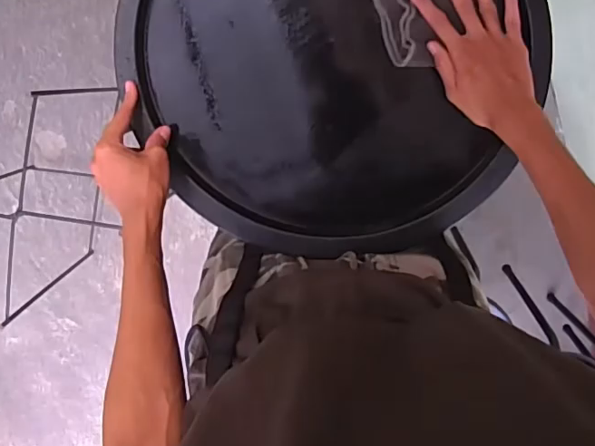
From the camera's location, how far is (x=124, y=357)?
1.388 ft

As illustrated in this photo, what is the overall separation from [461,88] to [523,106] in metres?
0.066

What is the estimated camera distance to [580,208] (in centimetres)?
41.9

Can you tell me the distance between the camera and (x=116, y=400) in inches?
15.75

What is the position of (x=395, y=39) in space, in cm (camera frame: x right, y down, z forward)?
(10.2, -19.2, 55.5)

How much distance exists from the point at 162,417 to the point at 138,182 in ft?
0.735

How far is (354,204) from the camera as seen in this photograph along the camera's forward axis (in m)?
0.667

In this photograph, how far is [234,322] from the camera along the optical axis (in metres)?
0.518

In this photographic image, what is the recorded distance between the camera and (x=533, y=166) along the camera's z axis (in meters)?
0.472

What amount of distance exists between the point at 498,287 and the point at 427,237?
32.15 inches

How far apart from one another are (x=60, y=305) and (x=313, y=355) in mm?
1359

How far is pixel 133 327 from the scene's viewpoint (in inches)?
17.26

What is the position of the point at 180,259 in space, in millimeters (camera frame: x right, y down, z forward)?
(-301, 94, 1420)

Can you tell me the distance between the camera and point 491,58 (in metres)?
0.522

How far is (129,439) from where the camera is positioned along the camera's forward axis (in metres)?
0.375

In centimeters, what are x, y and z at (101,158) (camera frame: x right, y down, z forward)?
(-19.4, -6.4, 52.7)

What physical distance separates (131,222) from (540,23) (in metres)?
0.470
